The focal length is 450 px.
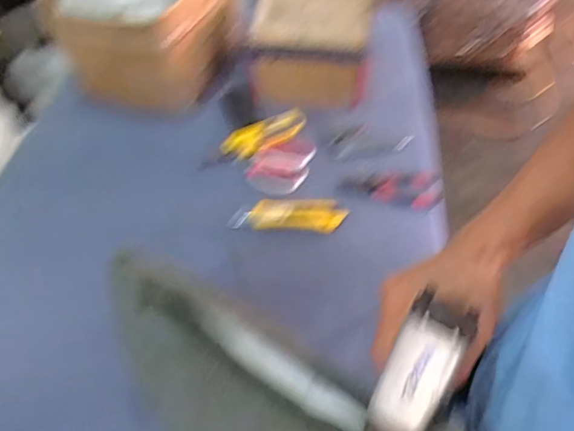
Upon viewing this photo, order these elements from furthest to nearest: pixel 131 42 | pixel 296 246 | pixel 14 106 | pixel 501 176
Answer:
pixel 501 176, pixel 14 106, pixel 131 42, pixel 296 246

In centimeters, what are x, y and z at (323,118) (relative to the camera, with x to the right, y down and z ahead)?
(6.6, -17.2, 80.3)

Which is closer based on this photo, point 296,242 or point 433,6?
point 296,242

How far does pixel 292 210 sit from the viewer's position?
2.293 feet

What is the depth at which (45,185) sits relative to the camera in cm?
73.2

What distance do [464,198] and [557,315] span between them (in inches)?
59.53

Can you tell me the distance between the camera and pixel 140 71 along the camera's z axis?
807mm

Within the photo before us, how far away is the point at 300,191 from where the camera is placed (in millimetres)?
732

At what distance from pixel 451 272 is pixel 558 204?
10.1cm

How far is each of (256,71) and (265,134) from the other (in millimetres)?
111

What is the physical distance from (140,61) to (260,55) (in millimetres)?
212

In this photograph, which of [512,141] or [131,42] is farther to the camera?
[512,141]

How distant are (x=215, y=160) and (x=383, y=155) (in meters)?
0.296

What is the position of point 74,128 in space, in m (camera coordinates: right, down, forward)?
(-0.359, -0.148, 0.759)

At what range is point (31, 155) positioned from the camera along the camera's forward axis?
73.7cm

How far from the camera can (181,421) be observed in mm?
467

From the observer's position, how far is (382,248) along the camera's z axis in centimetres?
68.2

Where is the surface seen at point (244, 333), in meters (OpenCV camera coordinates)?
(-0.036, 0.100, 0.380)

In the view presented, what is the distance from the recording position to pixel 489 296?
31.9 centimetres

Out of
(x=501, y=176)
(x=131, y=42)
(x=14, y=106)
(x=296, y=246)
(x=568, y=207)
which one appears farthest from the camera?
(x=501, y=176)

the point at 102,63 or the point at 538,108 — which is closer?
the point at 102,63

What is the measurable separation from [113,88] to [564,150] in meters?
0.746

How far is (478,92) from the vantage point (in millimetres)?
1909
